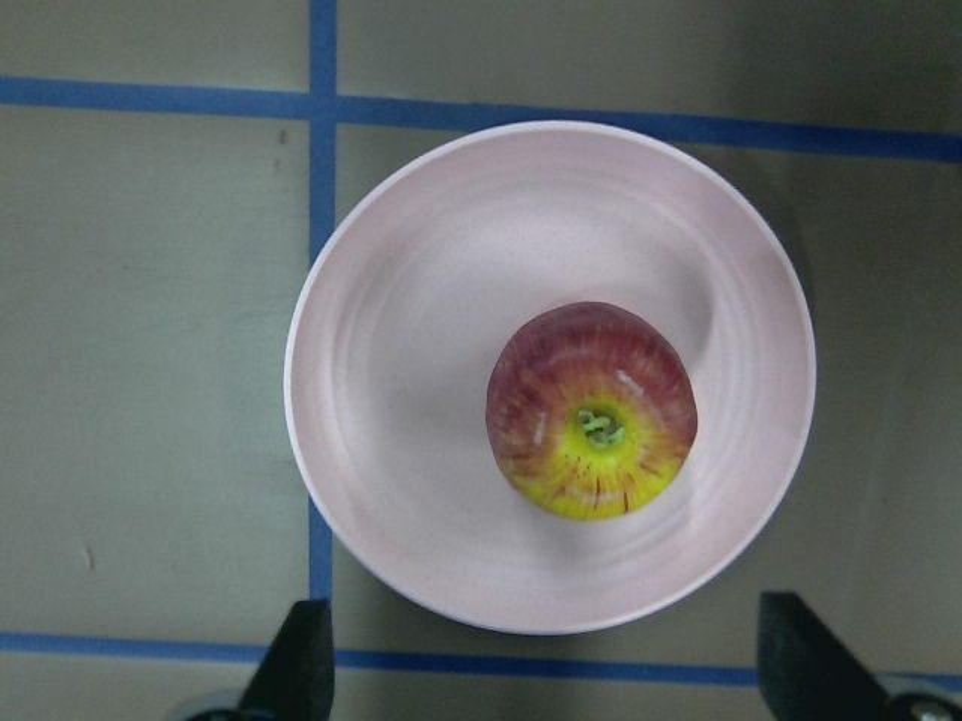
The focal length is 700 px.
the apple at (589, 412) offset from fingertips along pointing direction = 62 mm
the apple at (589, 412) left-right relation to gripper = right
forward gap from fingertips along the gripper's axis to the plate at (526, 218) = 116 mm
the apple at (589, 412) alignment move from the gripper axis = right: 21 mm, up: 36 mm
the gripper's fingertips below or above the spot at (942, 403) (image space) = below
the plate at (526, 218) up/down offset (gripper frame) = up: 101 mm
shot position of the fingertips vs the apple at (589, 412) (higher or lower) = lower
